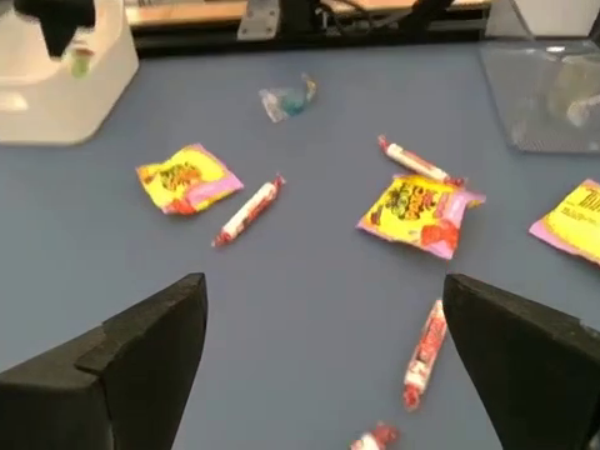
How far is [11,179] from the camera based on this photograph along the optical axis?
0.402m

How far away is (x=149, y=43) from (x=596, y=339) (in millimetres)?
595

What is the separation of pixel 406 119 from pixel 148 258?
11.17 inches

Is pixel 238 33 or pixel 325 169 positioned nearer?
pixel 325 169

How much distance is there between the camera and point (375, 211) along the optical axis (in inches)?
12.94

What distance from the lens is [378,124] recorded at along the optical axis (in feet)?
1.359

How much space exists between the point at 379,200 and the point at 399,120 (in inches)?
4.84

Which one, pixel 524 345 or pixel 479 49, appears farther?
pixel 479 49

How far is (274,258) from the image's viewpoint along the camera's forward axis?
0.315 meters

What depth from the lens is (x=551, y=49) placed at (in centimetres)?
47.7

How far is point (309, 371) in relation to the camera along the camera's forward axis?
0.255 meters

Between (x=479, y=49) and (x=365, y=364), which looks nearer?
(x=365, y=364)

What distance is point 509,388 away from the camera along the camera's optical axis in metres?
0.081

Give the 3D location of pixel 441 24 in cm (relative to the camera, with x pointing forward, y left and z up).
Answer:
(50.9, -17.7, 25.0)

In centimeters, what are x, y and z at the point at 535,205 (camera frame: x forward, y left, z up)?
(33.2, -19.1, 1.6)

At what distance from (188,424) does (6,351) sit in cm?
14.9

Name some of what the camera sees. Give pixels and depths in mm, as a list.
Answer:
- sticks (246,211): 335 mm

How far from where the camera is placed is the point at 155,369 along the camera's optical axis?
0.242 ft
